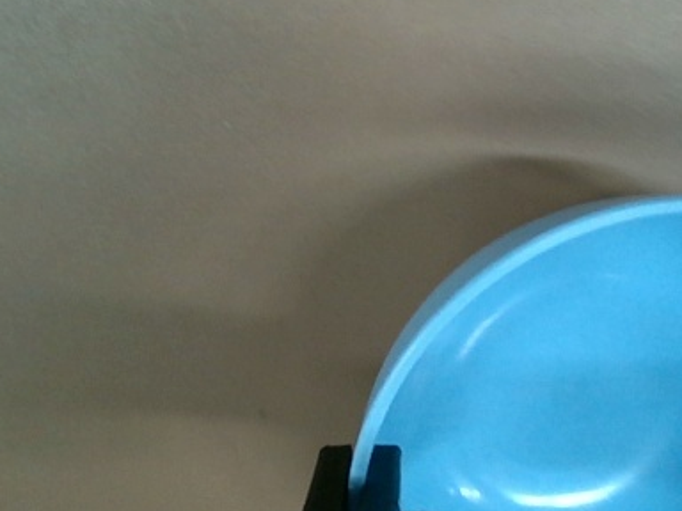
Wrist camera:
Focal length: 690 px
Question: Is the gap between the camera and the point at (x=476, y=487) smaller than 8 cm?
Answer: no

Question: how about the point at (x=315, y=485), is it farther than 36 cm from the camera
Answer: no

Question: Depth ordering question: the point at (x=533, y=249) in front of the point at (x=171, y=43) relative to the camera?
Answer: yes

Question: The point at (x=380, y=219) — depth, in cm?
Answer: 18.9

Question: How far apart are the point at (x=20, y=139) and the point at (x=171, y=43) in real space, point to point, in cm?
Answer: 5.0

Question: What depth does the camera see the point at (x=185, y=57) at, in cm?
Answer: 17.9

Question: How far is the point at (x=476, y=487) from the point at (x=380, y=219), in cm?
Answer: 8.1

